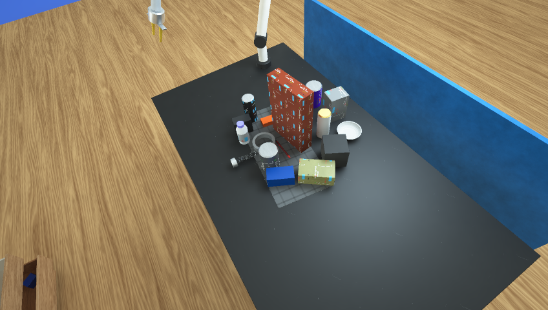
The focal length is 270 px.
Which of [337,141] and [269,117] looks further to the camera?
[269,117]

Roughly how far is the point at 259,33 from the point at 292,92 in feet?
1.901

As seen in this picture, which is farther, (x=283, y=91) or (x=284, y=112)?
(x=284, y=112)

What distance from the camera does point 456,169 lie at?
3.778 ft

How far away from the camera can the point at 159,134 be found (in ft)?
7.499

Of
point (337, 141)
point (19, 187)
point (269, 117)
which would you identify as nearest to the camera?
point (337, 141)

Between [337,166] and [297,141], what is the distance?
0.185 metres

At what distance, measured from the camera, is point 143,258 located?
1.680 meters

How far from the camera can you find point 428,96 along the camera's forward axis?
110.4cm

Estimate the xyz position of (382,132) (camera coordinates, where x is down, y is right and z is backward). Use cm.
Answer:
(-9.5, 45.9, -115.8)

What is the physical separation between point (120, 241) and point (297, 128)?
1.456 meters

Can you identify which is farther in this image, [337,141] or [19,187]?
[19,187]

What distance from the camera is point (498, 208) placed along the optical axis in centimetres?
106.5

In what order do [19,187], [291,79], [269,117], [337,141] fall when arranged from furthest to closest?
[19,187] > [269,117] > [337,141] > [291,79]

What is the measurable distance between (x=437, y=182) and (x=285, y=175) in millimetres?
557

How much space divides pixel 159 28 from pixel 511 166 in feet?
5.154

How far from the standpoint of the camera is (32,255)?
5.739ft

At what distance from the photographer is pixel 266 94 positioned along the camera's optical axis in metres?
1.357

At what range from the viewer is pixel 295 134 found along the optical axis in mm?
1071

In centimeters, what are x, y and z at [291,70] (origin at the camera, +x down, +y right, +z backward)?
(-45.3, 9.1, -145.6)

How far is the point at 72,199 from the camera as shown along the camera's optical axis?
77.68 inches

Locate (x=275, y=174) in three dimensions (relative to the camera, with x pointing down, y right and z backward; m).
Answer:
(0.071, 0.006, -1.018)

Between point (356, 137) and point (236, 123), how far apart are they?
50.7 centimetres
